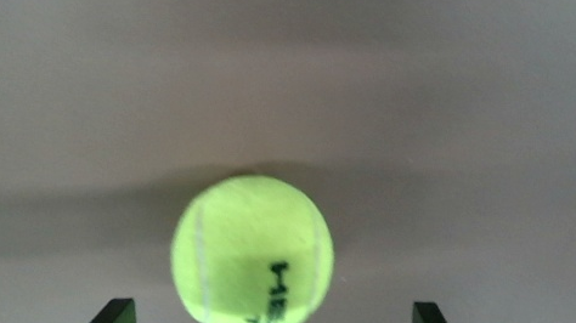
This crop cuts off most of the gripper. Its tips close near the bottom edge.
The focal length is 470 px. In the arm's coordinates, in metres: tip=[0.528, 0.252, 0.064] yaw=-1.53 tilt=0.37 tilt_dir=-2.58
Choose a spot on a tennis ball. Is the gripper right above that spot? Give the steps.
Tennis ball: at (252, 256)
Going straight down, the gripper lands at: (274, 290)
Gap right in the picture ≈ -0.007 m
Gap up in the picture ≈ 0.014 m
Picture right, in the arm's axes = (cos(yaw), sin(yaw)) = (cos(-1.53), sin(-1.53)) = (0.041, -0.999)
Picture up, in the arm's axes = (-sin(yaw), cos(yaw)) = (0.999, 0.041)
Move = gap right × picture right + gap up × picture up = -0.007 × (0.041, -0.999) + 0.014 × (0.999, 0.041) = (0.014, 0.008) m
Target = tip + move = (0.528, 0.252) + (0.014, 0.008) = (0.542, 0.260) m
Length of the move = √(0.014² + 0.008²) = 0.016 m
Lined up (within 0.02 m)? 0.016 < 0.02, so yes
